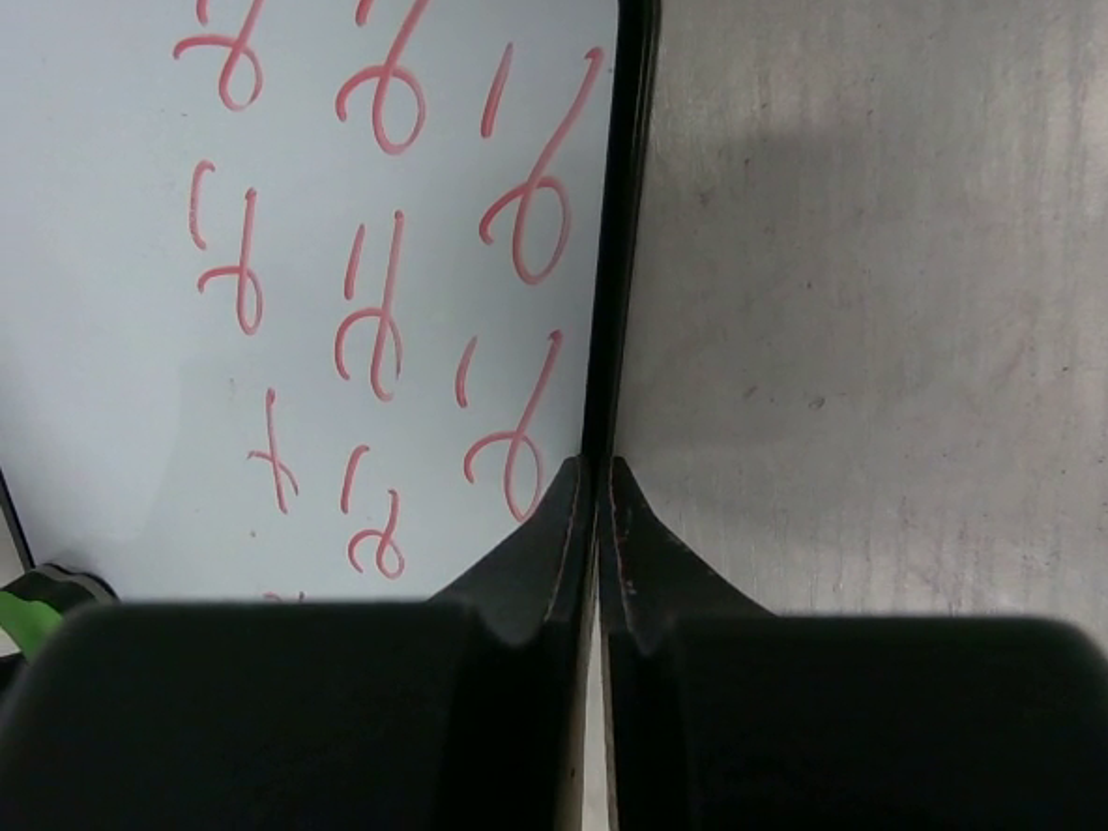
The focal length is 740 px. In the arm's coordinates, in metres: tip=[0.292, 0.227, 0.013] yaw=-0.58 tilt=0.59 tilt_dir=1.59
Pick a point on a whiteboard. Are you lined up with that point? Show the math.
Whiteboard: at (115, 307)
Going straight down, the gripper lands at: (600, 460)
Error right in the image ≈ -0.144 m
Error up in the image ≈ 0.017 m
Image right, in the arm's axes = (cos(yaw), sin(yaw)) = (cos(-0.58), sin(-0.58)) = (0.836, -0.548)
Image up, in the arm's axes = (-sin(yaw), cos(yaw)) = (0.548, 0.836)
Move = error right × image right + error up × image up = -0.144 × (0.836, -0.548) + 0.017 × (0.548, 0.836) = (-0.111, 0.093) m
Target = tip + move = (0.292, 0.227) + (-0.111, 0.093) = (0.181, 0.320) m
Distance to move = √((-0.111)² + 0.093²) = 0.145 m
Lined up (within 0.02 m)? 0.145 ≥ 0.02, so no
